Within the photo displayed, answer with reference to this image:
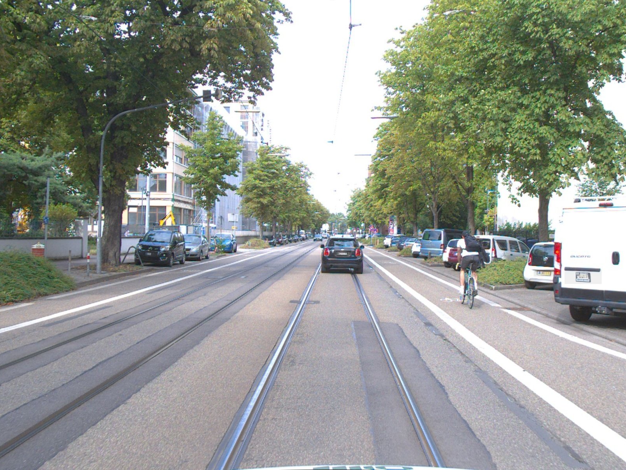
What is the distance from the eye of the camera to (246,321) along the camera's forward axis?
1111 cm

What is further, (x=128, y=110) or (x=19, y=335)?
(x=128, y=110)

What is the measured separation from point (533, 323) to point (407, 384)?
20.5 feet

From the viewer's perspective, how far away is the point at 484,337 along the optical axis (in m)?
9.98

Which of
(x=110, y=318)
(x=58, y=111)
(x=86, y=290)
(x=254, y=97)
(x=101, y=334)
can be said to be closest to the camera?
(x=101, y=334)

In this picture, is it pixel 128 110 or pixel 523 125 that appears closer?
pixel 523 125

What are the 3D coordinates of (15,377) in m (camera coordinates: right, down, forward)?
(-3.08, 1.41, 6.64)

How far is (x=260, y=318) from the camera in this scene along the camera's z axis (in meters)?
11.4

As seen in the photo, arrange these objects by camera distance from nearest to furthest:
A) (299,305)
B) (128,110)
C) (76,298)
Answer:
(299,305) < (76,298) < (128,110)

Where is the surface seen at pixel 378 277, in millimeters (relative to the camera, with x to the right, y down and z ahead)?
(2426, 1480, 23226)

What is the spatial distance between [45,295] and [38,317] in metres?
4.99

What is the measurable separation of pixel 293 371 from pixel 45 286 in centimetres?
1214

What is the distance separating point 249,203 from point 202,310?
5974cm

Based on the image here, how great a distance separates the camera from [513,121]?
20.8 m

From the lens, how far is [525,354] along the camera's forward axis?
339 inches

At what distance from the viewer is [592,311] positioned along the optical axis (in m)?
13.3

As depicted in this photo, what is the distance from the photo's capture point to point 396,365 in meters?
7.56

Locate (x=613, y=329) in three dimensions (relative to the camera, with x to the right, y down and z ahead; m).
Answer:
(5.35, 1.60, 11.14)

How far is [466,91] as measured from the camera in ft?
80.2

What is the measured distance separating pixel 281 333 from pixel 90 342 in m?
2.78

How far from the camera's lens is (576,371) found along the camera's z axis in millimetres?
7455

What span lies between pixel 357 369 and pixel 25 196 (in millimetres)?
46327

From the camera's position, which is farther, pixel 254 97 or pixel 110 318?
pixel 254 97
